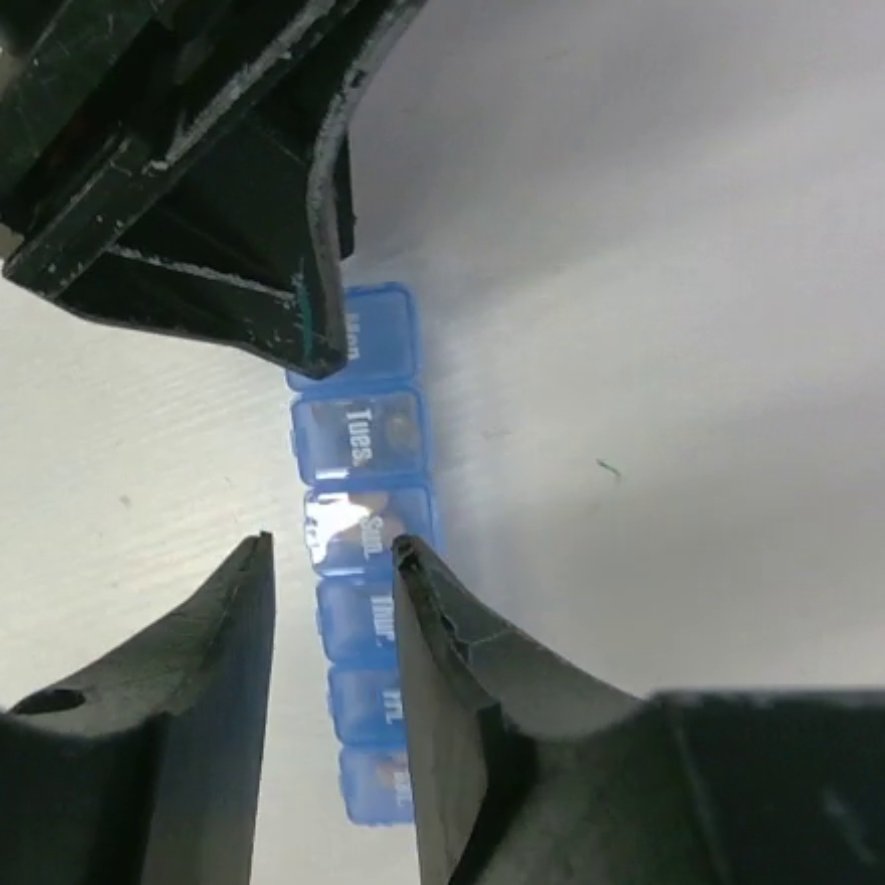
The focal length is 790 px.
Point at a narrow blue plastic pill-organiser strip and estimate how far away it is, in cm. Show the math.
Pixel: (359, 423)
Opposite edges: (346, 307), (406, 821)
Apparent size = sqrt((406 - 346)^2 + (821 - 307)^2) = 517 px
Real size: about 16.1 cm
Depth = focal length * real size / apparent size = 790 * 16.1 / 517 = 24.6 cm
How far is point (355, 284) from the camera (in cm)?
24.0
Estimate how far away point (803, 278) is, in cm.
22.1
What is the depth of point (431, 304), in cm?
23.8
